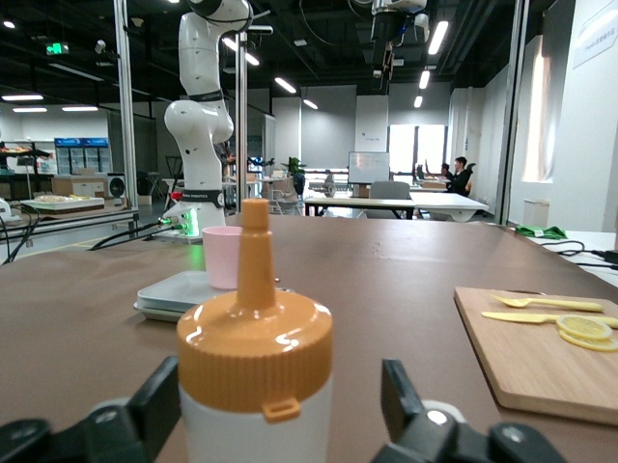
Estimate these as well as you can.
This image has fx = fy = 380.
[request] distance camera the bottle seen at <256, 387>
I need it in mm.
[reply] ~116 millimetres.
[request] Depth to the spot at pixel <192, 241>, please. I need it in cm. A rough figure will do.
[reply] ~107 centimetres.
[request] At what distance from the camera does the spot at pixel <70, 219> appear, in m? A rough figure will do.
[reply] ~1.57 metres.
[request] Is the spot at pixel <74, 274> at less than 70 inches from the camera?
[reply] Yes.
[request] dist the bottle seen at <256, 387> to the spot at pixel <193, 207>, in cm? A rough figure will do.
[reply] ~102 centimetres.
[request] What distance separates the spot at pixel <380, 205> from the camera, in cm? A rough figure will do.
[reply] ~271 centimetres.
